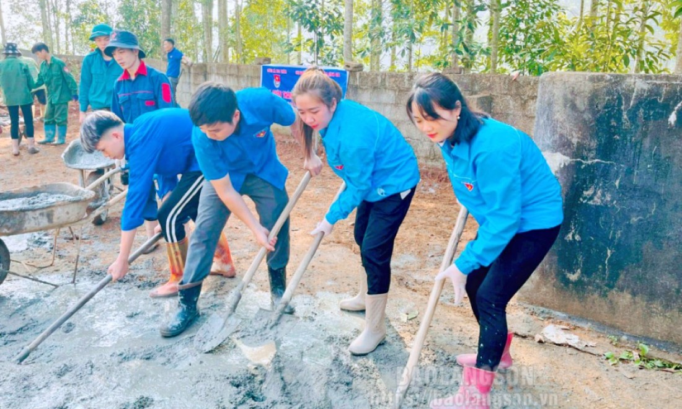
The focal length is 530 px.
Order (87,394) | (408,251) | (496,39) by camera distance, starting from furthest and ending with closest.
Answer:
(496,39), (408,251), (87,394)

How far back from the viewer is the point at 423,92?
2172 mm

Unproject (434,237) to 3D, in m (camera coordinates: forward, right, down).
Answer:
(5.14, 0.90, 0.32)

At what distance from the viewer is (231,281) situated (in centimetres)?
411

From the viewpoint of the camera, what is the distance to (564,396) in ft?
8.71

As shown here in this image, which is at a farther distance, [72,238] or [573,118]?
[72,238]

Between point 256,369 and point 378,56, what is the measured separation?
10671 millimetres

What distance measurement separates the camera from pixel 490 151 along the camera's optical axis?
2125 millimetres

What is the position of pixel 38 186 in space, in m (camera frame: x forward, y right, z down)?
(4.14, -2.36, -0.14)

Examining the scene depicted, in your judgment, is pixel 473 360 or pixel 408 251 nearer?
pixel 473 360

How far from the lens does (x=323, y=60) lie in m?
9.59

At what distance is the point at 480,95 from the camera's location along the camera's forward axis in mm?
6262

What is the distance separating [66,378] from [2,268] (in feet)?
4.25

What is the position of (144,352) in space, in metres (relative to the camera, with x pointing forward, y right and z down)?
(3.12, -1.16, 0.87)

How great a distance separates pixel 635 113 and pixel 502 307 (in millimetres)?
1421

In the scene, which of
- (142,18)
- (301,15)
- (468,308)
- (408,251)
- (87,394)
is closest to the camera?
(87,394)

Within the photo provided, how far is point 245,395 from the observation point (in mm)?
2727

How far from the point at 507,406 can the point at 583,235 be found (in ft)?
3.90

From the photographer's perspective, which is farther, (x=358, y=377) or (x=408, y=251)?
(x=408, y=251)

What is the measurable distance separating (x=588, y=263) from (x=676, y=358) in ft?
2.18

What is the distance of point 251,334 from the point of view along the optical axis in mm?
3262

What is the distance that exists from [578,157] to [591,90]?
0.39 metres

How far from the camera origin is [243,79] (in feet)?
33.7
